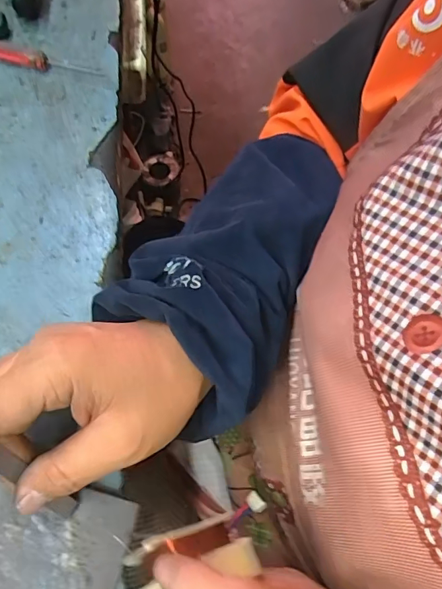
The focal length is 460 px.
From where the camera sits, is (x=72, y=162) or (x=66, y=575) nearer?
(x=66, y=575)

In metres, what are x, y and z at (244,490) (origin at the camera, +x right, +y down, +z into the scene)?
(0.015, 0.147, 0.333)

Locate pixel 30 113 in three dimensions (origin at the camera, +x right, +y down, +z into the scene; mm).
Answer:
(-163, -150, 377)

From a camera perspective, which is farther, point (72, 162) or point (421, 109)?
point (72, 162)

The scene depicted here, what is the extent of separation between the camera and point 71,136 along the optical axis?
0.37 meters

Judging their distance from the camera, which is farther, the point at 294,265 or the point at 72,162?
the point at 72,162

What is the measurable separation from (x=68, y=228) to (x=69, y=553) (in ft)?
0.72

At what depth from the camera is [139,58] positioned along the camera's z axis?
1.503 feet

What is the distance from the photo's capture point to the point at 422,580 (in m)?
0.19

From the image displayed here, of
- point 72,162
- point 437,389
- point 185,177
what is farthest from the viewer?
point 185,177

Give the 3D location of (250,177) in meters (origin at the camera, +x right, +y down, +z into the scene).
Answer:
(0.017, -0.077, 0.317)

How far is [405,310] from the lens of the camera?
0.20m

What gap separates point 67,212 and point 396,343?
0.25 metres

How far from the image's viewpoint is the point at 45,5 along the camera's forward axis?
42.6 cm

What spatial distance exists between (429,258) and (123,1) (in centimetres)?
41.9

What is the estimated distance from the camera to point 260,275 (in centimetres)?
27.6

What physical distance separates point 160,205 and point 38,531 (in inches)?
42.64

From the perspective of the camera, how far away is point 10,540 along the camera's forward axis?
23.6cm

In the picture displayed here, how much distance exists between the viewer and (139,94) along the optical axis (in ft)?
1.59

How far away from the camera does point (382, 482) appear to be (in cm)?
19.9

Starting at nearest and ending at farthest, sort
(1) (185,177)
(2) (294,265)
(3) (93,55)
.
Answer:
(2) (294,265)
(3) (93,55)
(1) (185,177)

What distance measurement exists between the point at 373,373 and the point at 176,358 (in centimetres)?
9.4

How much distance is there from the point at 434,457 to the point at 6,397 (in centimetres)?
18.0
